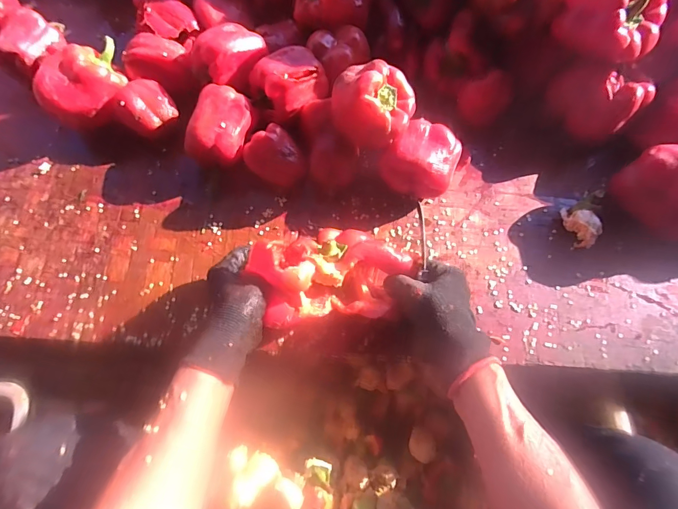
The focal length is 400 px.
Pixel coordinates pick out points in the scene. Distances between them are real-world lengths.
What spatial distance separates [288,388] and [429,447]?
220mm

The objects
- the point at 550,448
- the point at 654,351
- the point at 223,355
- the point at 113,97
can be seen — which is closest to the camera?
the point at 550,448

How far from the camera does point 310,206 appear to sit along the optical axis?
1.646 feet

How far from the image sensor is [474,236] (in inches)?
18.99

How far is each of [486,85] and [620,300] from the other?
1.003 feet

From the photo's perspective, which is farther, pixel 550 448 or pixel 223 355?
pixel 223 355

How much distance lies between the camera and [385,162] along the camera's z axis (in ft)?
1.52

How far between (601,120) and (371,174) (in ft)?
0.95

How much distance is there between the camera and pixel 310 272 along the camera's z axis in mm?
386

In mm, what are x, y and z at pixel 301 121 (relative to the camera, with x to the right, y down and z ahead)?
(-47, -168, 503)

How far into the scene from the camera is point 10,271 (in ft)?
1.54

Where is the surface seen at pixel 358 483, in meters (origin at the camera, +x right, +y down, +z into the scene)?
(0.027, 0.309, 0.530)

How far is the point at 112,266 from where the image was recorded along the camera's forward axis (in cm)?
47.4

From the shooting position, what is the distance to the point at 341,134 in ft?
1.49

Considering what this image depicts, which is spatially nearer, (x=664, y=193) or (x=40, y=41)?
(x=664, y=193)

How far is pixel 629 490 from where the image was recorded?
0.32 m

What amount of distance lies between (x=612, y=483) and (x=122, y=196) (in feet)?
1.96

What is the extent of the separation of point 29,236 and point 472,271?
0.54 meters

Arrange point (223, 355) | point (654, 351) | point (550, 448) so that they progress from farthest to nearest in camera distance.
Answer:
point (654, 351), point (223, 355), point (550, 448)

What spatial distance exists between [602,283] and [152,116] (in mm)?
580

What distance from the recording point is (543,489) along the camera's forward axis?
0.887ft

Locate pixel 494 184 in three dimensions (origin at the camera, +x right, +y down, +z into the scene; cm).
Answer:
(20.1, -9.0, 51.0)

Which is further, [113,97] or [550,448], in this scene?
[113,97]
